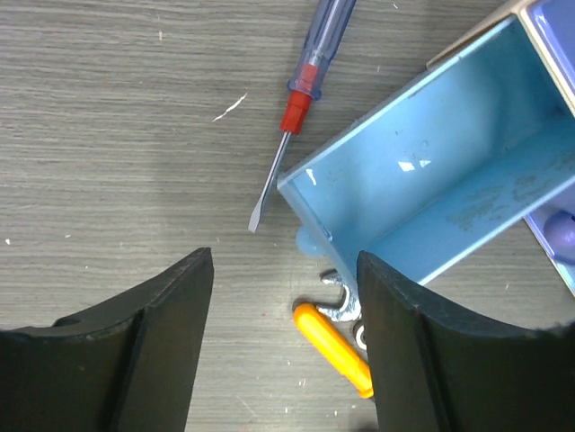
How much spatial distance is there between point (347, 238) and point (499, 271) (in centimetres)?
10.7

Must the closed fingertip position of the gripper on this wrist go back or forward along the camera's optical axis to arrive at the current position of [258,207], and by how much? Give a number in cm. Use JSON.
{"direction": "forward", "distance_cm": 6.9}

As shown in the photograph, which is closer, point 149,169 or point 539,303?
point 149,169

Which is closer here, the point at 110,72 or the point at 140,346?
the point at 140,346

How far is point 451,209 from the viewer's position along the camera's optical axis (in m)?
0.191

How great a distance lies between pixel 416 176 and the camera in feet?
0.705

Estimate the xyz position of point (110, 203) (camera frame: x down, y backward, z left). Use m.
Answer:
(-0.008, -0.214, 0.108)

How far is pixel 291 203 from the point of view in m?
0.145

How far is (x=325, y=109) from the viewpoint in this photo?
0.692 ft

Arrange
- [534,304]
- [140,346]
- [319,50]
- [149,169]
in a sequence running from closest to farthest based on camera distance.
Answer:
[140,346]
[319,50]
[149,169]
[534,304]

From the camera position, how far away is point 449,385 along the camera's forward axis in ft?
0.212

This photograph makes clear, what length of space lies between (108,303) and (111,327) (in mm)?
22

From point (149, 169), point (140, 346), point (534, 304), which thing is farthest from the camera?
point (534, 304)

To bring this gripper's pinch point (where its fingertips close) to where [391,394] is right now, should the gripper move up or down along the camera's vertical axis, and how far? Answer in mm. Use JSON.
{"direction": "down", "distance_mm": 33}

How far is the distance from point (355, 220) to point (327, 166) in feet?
0.123

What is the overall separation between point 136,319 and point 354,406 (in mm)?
214

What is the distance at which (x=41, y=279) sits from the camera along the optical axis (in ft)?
0.720

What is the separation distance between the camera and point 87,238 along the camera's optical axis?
217 mm

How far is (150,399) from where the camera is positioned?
83 mm

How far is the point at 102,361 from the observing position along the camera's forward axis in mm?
61

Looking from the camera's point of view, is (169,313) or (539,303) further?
(539,303)

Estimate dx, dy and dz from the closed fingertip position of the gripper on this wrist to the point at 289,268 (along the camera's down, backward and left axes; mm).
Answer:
(16, -76, -3)

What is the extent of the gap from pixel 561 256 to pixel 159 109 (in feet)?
0.867

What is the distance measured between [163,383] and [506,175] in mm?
188

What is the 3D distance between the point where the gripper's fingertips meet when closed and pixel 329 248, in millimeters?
20

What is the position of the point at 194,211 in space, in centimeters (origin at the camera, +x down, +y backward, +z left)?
(-0.3, -21.7, 5.7)

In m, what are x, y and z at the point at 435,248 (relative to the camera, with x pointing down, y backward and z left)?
(0.015, -0.164, -0.069)
